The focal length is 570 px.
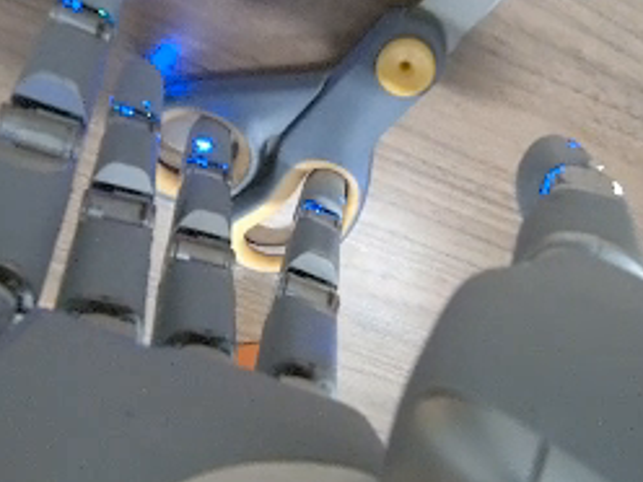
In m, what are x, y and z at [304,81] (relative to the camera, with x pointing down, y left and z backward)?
(-0.047, 0.006, -0.180)

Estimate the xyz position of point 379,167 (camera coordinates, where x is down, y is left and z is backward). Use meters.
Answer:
(-0.026, -0.021, -0.211)

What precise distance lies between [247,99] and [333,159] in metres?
0.033

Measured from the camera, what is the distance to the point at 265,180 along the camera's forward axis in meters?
0.192

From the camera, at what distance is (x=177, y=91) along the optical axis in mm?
188

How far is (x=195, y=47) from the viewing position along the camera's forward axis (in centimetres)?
18.1

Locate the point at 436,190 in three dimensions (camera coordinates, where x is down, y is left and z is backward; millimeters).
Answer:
(-18, -43, -217)

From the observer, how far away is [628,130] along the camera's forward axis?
18.9cm

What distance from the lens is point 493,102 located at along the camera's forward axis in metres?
0.186

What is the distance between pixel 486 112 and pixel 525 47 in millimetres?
24

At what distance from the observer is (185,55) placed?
18.4 cm

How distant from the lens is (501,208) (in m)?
0.221

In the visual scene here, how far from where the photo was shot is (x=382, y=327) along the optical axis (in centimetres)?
28.7

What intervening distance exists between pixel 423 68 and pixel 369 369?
18.5 cm

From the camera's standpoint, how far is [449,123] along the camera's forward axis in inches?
7.62
